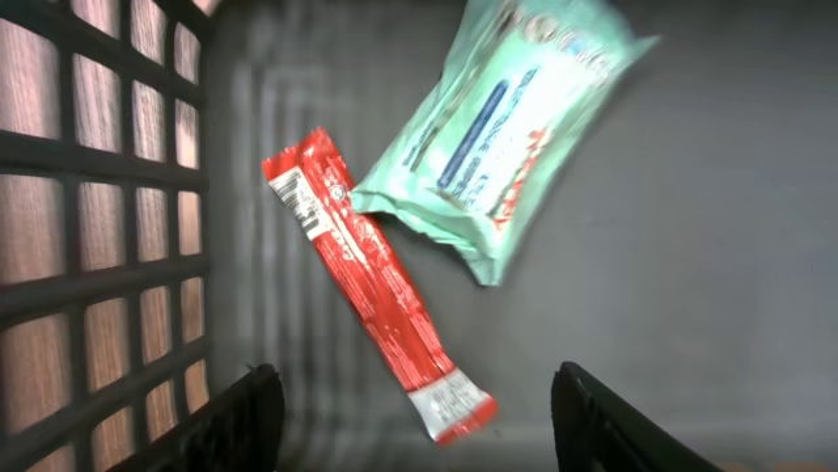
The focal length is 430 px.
end effector line-up move for the mint-green wipes pack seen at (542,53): 5.6 cm right and 6.2 cm up
jaw alignment to the red sachet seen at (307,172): 5.3 cm left and 1.1 cm up
approach-axis distance from fingertips to the red sachet: 12.3 cm
distance from camera to the mint-green wipes pack: 19.0 cm
